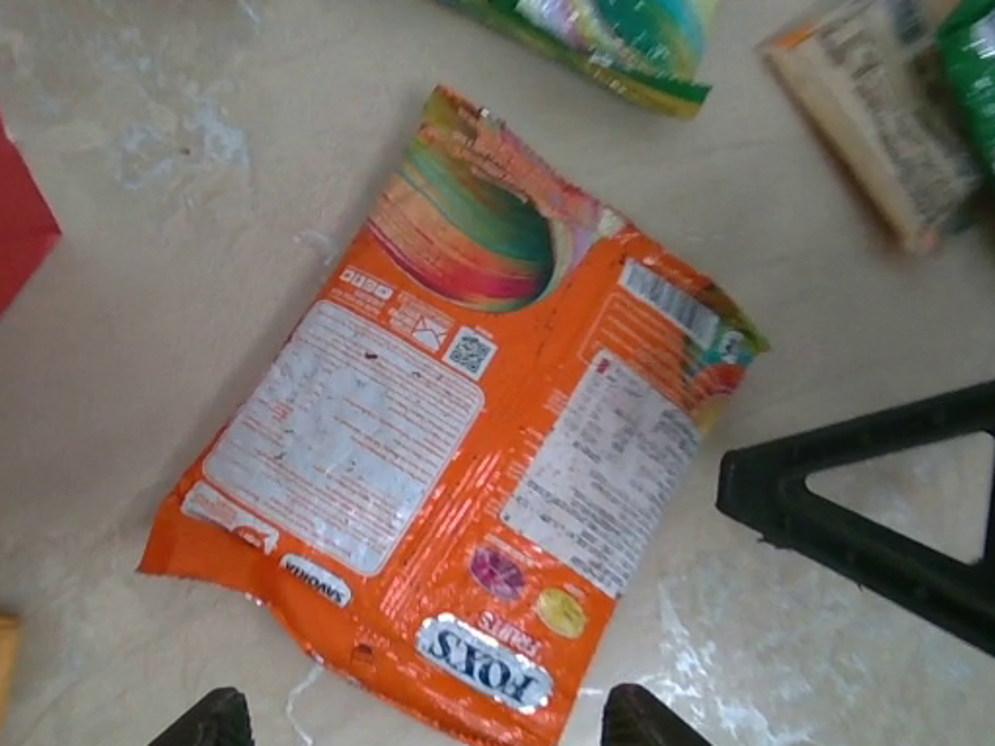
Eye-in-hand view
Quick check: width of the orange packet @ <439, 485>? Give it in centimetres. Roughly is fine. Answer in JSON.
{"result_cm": 12}

